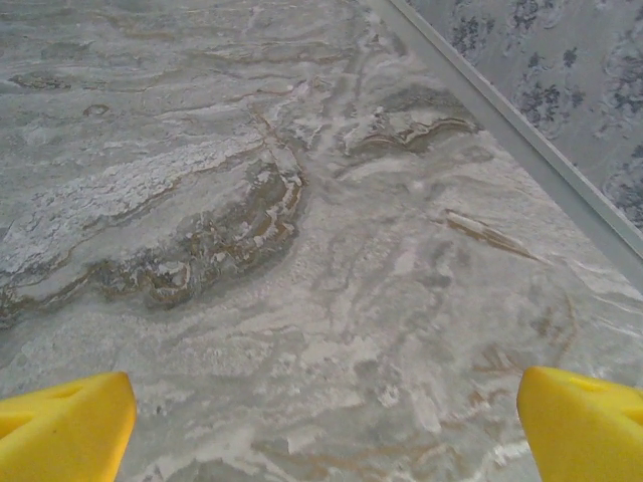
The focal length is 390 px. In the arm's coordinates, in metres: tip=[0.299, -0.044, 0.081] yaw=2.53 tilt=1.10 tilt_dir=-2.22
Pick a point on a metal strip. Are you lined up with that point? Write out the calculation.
Metal strip: at (606, 226)
Spot straight below the gripper: (318, 443)
Error right in the image ~ 0.189 m
Error up in the image ~ 0.129 m
Image right, in the arm's axes = (cos(yaw), sin(yaw)) = (cos(2.53), sin(2.53)) = (-0.819, 0.574)
Image up, in the arm's axes = (-sin(yaw), cos(yaw)) = (-0.574, -0.819)
Move = error right * image right + error up * image up = 0.189 * (-0.819, 0.574) + 0.129 * (-0.574, -0.819) = (-0.229, 0.003) m
Target = tip + move = (0.299, -0.044) + (-0.229, 0.003) = (0.070, -0.041) m
Distance to move = sqrt((-0.229)**2 + 0.003**2) = 0.229 m
Lined up (within 0.02 m)? 0.229 >= 0.02, so no
